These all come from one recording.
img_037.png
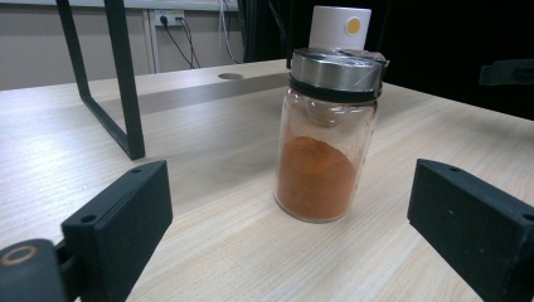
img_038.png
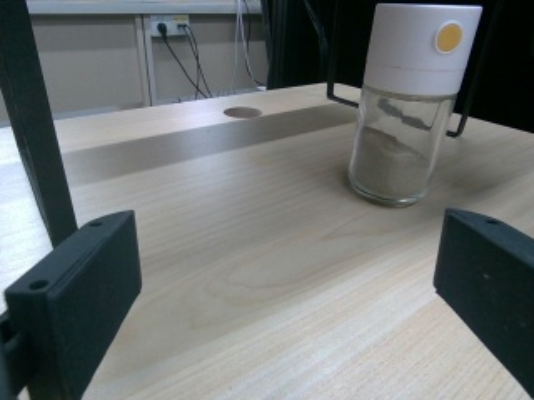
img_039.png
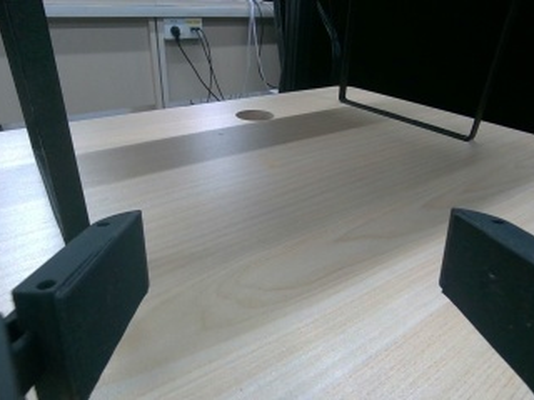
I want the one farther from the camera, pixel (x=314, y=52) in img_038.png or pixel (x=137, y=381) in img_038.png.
Pixel (x=314, y=52) in img_038.png.
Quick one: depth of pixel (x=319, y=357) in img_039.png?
~0.127 meters.
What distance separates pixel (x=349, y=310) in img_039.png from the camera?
~0.147 meters.
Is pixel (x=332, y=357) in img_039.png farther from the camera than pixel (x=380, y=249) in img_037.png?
No.
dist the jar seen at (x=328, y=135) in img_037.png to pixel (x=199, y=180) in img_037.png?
~0.138 meters.
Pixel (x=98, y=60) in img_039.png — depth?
~1.230 meters.
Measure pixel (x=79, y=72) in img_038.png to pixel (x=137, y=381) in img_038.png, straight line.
~1.348 meters.
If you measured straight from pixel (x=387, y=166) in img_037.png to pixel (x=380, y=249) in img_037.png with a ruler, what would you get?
~0.140 meters.
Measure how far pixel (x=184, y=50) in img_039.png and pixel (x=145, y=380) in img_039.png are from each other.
~1.416 meters.
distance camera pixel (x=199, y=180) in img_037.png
~0.264 meters.
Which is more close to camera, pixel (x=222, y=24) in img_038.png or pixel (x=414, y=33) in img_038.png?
Pixel (x=414, y=33) in img_038.png.
